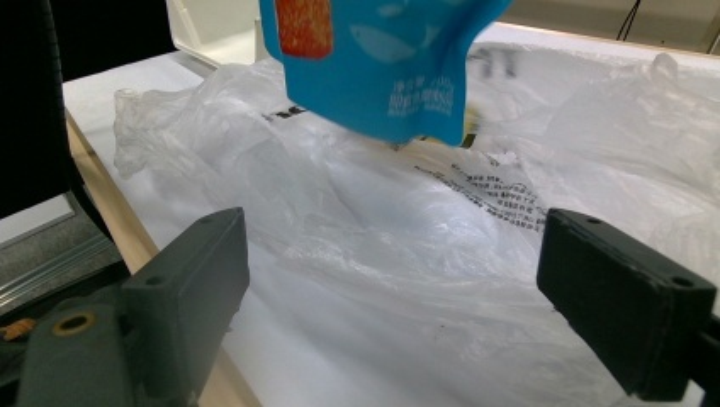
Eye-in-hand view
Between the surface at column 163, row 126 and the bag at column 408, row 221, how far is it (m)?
approximately 0.274 meters
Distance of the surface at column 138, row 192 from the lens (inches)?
approximately 11.2 inches
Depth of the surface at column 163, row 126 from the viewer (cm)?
approximately 36.0 centimeters
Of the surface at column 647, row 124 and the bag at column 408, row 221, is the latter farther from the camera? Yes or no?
no
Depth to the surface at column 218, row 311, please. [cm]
approximately 7.9 centimeters
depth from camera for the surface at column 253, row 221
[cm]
approximately 24.2 centimeters
